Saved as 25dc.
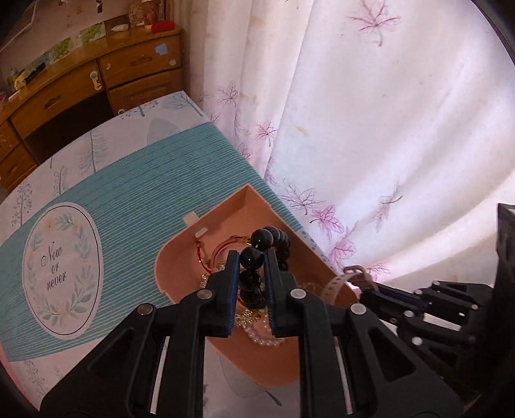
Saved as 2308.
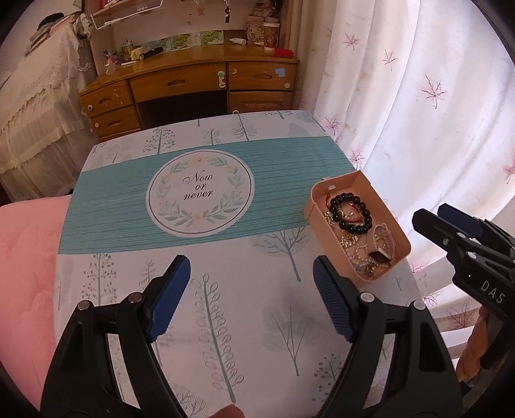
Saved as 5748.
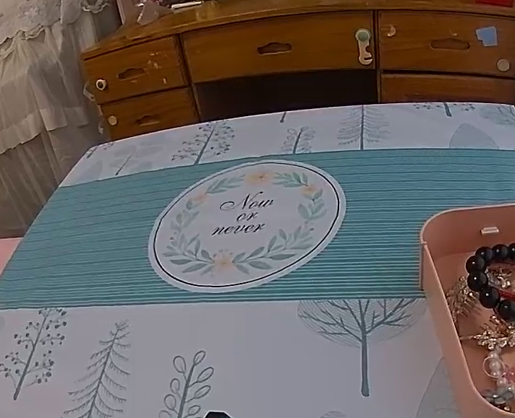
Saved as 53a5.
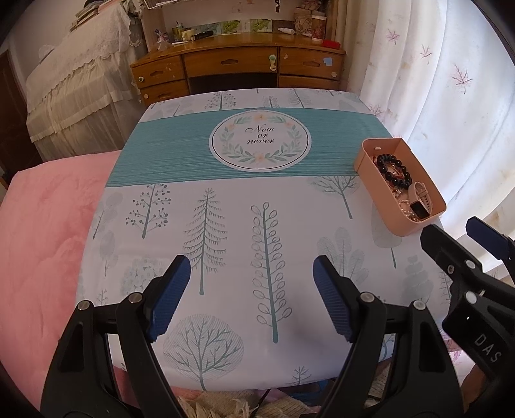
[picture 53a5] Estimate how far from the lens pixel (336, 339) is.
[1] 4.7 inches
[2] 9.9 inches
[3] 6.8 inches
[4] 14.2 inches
[3] 6.8 inches
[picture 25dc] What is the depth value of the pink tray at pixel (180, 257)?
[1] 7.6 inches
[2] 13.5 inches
[1] 7.6 inches
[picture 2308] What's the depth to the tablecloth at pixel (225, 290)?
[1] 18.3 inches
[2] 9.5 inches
[2] 9.5 inches
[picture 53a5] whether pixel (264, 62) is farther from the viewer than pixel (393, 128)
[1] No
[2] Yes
[2] Yes
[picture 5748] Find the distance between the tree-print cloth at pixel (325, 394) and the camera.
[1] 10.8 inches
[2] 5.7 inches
[1] 10.8 inches
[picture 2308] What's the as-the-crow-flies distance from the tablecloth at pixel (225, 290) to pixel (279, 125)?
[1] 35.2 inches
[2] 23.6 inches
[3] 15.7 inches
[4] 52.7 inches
[3] 15.7 inches
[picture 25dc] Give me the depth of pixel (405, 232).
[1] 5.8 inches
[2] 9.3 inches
[2] 9.3 inches
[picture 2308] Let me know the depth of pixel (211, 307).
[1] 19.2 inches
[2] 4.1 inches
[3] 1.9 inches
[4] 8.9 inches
[4] 8.9 inches
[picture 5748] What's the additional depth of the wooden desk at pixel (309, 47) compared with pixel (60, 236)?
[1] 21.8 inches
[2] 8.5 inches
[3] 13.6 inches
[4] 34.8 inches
[1] 21.8 inches
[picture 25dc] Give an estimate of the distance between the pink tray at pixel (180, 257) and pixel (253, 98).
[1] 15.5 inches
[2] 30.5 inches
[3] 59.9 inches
[1] 15.5 inches
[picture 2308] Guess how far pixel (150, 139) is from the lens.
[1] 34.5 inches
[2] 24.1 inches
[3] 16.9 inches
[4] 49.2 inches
[3] 16.9 inches
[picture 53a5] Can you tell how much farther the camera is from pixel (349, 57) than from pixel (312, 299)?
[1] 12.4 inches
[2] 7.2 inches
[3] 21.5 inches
[3] 21.5 inches
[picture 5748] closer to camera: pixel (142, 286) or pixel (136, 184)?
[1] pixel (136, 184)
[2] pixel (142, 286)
[2] pixel (142, 286)
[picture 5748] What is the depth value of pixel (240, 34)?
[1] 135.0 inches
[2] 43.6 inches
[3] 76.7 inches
[2] 43.6 inches
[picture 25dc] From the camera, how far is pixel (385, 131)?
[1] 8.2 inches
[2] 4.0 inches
[1] 8.2 inches
